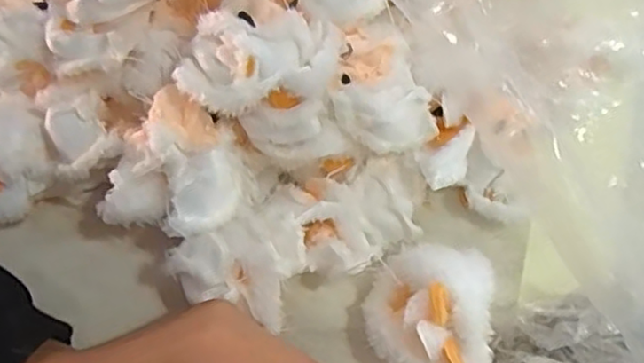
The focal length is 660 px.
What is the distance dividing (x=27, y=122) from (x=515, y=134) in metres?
0.224

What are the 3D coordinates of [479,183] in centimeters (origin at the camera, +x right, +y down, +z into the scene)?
(7.6, 0.1, 31.8)

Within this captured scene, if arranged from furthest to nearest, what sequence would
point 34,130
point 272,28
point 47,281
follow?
point 47,281, point 34,130, point 272,28

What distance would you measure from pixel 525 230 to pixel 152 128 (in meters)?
0.185

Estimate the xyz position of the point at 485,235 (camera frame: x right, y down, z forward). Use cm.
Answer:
(8.1, 2.7, 33.0)

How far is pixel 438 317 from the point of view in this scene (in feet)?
0.908

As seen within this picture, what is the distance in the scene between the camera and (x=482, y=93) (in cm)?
30.8

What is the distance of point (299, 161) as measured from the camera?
0.302 m

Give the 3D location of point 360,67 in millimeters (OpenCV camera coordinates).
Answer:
(17, -51, 291)

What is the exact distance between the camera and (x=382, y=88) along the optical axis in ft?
0.953

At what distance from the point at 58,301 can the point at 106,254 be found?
0.102 feet

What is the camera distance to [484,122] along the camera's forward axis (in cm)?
30.8

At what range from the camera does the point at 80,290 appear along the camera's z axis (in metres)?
0.317

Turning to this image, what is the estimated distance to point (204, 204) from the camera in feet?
0.908

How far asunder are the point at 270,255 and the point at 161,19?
0.115 m

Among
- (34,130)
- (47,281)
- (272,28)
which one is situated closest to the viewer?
(272,28)

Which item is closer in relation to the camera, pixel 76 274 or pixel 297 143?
pixel 297 143

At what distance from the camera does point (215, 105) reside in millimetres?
259

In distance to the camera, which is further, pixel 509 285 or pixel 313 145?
pixel 509 285

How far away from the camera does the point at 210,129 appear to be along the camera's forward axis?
0.276m

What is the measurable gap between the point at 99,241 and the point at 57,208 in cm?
2.9

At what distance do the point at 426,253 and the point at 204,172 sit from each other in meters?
0.104

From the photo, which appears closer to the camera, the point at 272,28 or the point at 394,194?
the point at 272,28
